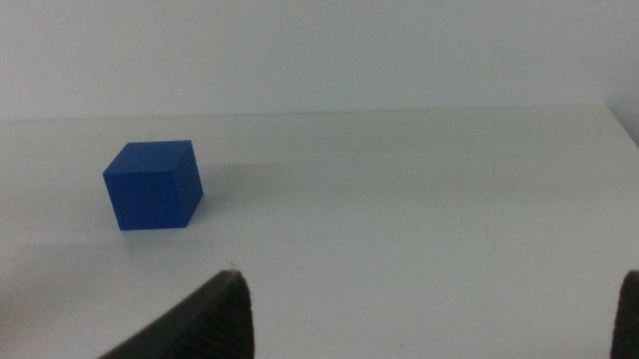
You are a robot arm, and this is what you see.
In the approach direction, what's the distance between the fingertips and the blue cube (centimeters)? roughly 30.1 cm
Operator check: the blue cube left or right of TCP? left
